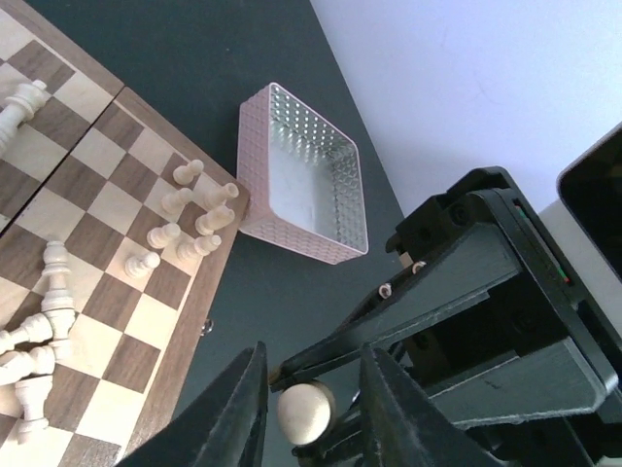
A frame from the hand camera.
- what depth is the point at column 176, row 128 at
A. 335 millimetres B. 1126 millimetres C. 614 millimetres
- A.
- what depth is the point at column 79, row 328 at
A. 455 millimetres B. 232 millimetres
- B.
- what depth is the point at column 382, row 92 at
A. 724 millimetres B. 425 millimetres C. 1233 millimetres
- A.
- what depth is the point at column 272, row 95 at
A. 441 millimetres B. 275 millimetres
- A.
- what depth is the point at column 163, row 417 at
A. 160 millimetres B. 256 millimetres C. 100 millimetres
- B.
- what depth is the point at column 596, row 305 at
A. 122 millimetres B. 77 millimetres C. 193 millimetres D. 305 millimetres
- A.
